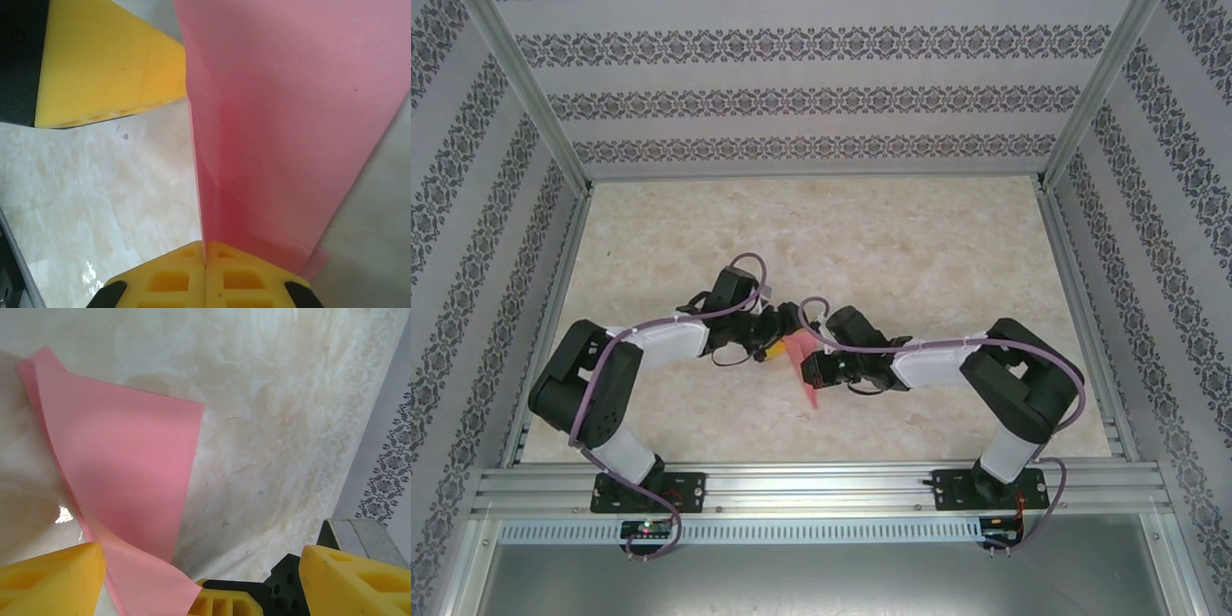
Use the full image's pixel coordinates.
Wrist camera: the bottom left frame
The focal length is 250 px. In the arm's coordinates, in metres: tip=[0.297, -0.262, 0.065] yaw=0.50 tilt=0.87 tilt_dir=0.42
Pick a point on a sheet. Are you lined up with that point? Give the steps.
Sheet: pixel (128, 456)
Spot straight below the gripper: (127, 504)
Offset right in the picture: about 0.005 m
Offset up in the picture: about 0.024 m
Picture right, in the arm's axes = (cos(yaw), sin(yaw)) = (cos(0.50), sin(0.50)) = (0.878, 0.479)
Picture up, in the arm's axes = (-sin(yaw), cos(yaw)) = (-0.479, 0.878)
Move = offset right * picture right + offset up * picture up = 0.005 * (0.878, 0.479) + 0.024 * (-0.479, 0.878) = (-0.007, 0.023) m
Target = tip + move = (0.297, -0.262) + (-0.007, 0.023) = (0.290, -0.239) m
Length of the move = sqrt((-0.007)^2 + 0.023^2) = 0.024 m
Lined up (within 0.02 m)? 0.024 >= 0.02, so no
